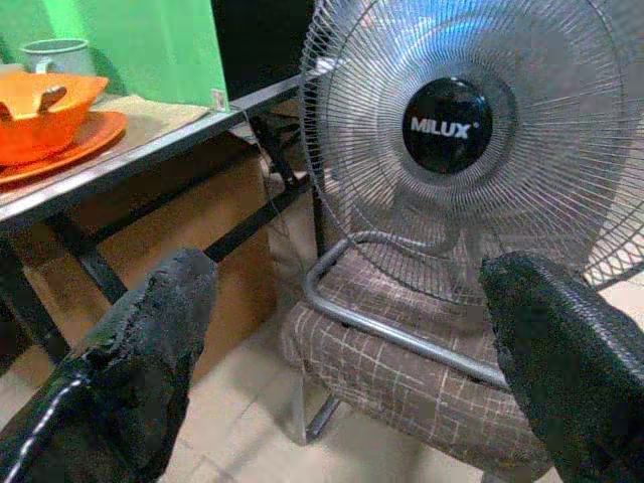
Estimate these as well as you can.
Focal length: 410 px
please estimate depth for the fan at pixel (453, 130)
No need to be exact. approximately 38cm
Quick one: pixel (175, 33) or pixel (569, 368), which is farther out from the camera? pixel (175, 33)
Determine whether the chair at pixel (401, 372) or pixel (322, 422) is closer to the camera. the chair at pixel (401, 372)
